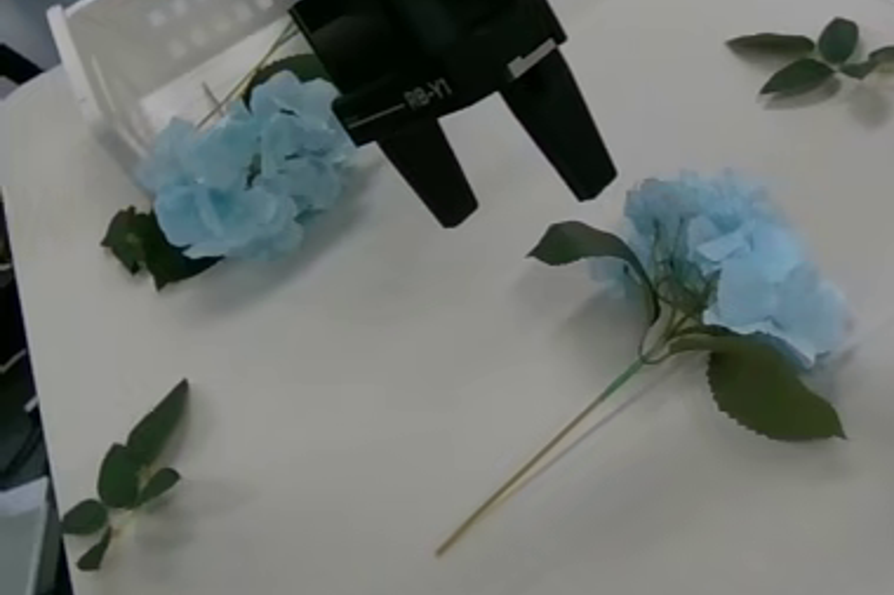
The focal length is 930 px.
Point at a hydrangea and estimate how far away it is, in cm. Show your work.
Pixel: (259, 179)
Edge pixels: (226, 113), (288, 250)
Span in pixels = sqrt((288 - 226)^2 + (250 - 113)^2) = 150 px
Actual span: about 11.4 cm
Distance = focal length * actual span / span in pixels = 930 * 11.4 / 150 = 70.7 cm
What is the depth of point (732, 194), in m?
0.54
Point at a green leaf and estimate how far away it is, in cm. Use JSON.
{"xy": [805, 76], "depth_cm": 68.9}
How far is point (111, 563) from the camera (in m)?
0.58
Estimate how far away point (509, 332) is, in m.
0.62
